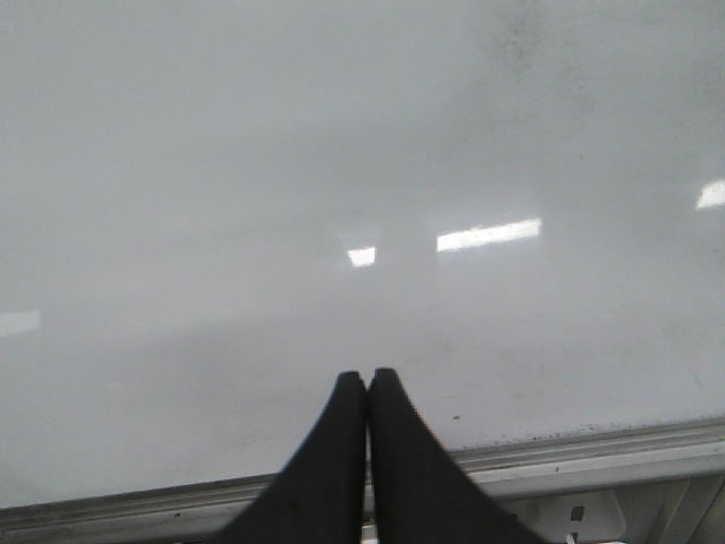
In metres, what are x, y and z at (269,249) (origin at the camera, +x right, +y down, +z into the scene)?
(-0.036, -0.004, 0.205)

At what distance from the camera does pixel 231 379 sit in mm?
210

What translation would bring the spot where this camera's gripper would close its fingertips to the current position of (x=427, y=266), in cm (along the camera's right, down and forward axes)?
(2.1, -2.9, 8.4)

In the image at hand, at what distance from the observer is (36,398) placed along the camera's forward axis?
0.709 ft

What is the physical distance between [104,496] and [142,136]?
13.9 centimetres

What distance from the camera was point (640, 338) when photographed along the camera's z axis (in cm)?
19.8

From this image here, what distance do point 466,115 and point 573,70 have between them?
3.9 centimetres

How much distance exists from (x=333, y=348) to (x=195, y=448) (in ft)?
0.22

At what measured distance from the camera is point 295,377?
0.684ft

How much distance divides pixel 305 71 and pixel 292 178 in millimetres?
38

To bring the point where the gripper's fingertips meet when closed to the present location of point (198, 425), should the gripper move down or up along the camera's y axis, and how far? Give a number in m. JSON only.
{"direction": "down", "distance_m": 0.031}

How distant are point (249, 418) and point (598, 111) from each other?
16.8 centimetres

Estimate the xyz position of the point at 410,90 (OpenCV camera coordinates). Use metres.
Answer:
(0.015, -0.060, 0.196)

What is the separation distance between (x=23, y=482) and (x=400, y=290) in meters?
0.17

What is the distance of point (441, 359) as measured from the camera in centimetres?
20.4

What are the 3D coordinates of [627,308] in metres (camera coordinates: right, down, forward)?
(0.092, 0.017, 0.198)

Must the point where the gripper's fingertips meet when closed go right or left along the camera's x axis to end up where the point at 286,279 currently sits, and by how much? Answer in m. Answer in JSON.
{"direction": "left", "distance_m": 0.031}

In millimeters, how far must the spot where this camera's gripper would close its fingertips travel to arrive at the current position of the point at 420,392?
92

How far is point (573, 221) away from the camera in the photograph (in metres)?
0.20

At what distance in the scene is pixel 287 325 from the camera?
0.679 ft

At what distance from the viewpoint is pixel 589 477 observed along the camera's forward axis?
0.20m

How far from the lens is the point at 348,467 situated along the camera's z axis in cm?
7.7

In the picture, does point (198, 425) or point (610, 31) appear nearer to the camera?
point (610, 31)
